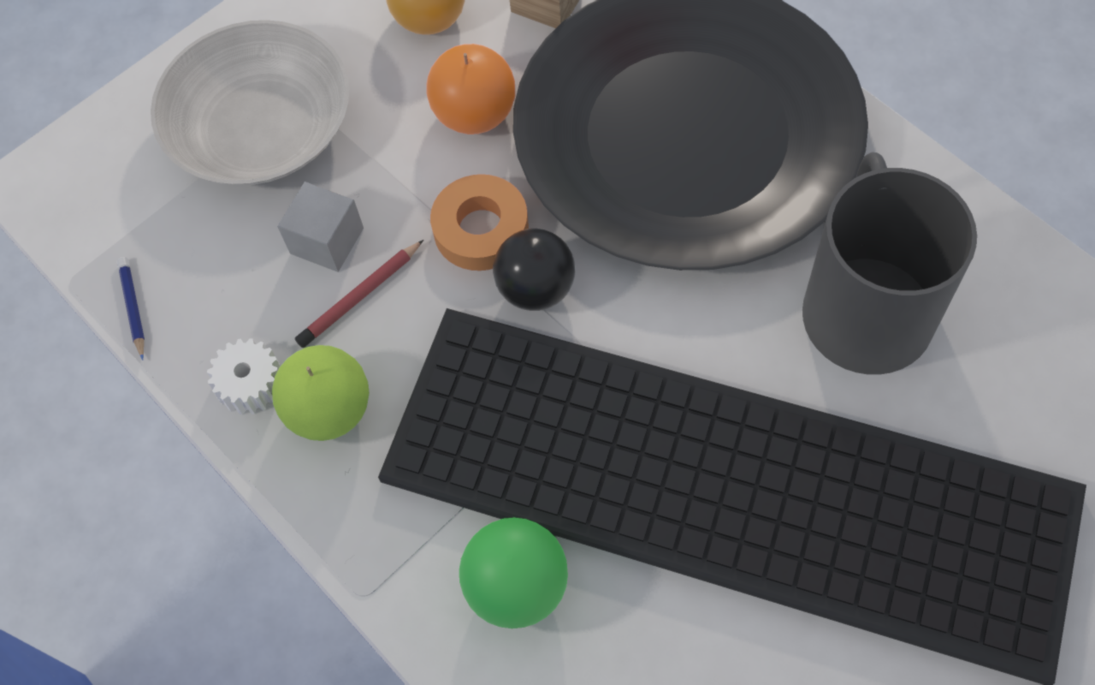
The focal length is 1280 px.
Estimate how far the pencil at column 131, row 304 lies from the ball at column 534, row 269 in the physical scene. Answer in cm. 29.2 cm
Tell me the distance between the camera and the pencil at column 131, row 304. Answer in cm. 90.4 cm
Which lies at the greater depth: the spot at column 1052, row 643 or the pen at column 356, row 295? The pen at column 356, row 295
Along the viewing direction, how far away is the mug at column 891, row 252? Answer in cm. 88.1 cm
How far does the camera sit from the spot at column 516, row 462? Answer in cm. 83.1 cm
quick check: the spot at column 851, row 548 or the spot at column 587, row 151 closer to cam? The spot at column 851, row 548
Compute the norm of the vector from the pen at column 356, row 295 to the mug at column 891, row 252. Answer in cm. 37.3 cm
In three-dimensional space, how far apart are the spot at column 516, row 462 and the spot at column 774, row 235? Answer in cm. 24.3 cm
